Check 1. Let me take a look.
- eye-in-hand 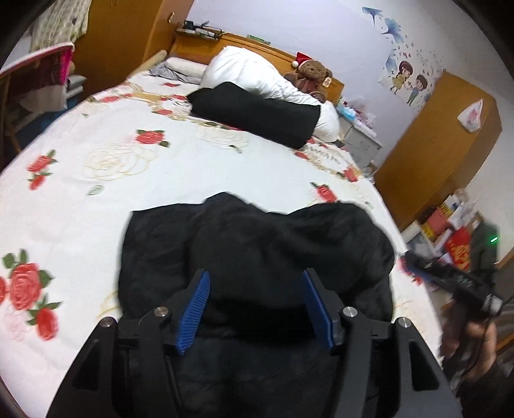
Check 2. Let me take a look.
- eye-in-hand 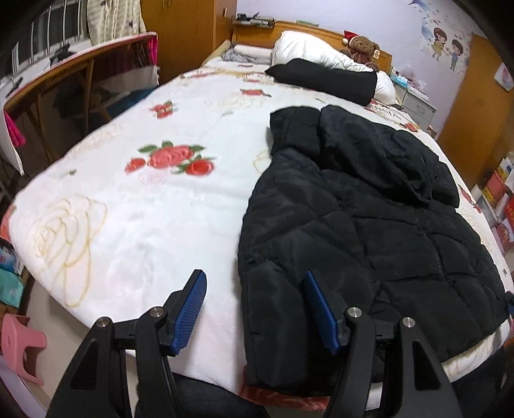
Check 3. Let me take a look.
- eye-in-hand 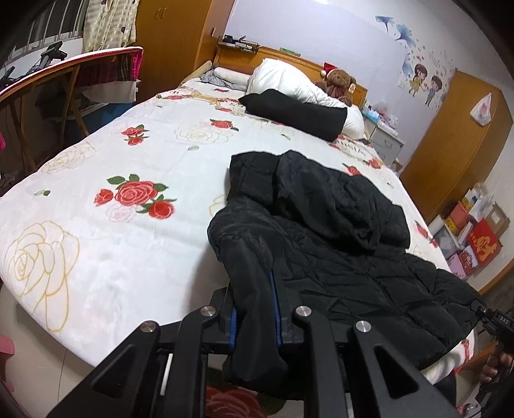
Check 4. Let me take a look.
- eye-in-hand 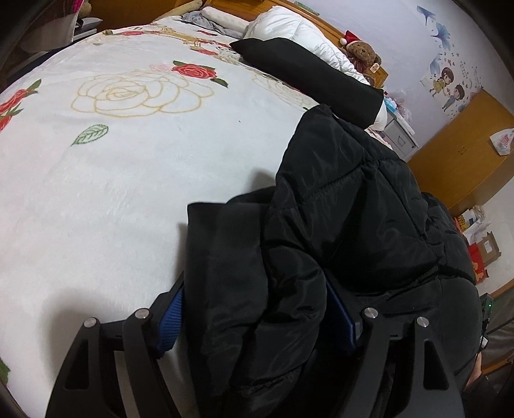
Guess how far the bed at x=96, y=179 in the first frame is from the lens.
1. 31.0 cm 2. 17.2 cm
1.
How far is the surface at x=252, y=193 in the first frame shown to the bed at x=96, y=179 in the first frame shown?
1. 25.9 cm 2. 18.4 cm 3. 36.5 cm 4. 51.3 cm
3.
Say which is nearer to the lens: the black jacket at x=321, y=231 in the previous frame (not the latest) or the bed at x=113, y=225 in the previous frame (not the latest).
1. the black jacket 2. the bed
2.
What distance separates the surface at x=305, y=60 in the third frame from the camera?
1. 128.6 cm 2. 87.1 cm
1.
